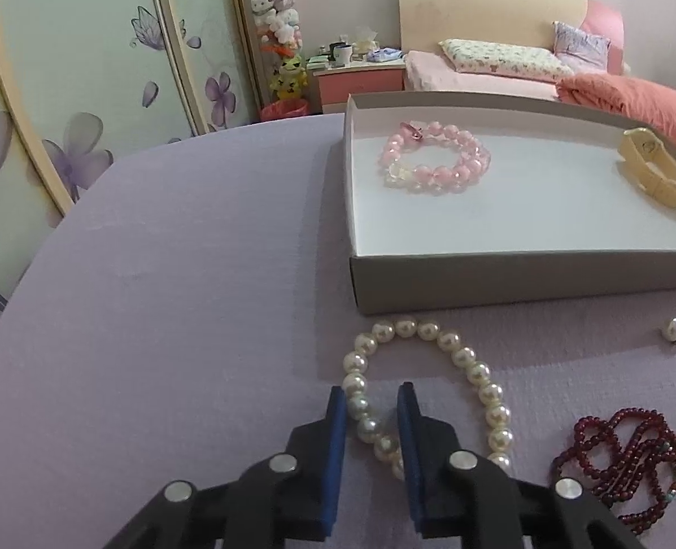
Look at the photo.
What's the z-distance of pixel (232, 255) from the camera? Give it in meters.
Looks like 0.195 m.
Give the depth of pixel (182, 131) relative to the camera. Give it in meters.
I'd say 1.172 m.
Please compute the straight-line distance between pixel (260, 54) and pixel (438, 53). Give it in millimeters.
Best guess: 997 mm.
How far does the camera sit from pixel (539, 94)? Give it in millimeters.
The depth is 1178 mm.
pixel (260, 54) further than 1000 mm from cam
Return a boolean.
true
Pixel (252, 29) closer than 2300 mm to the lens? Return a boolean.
true
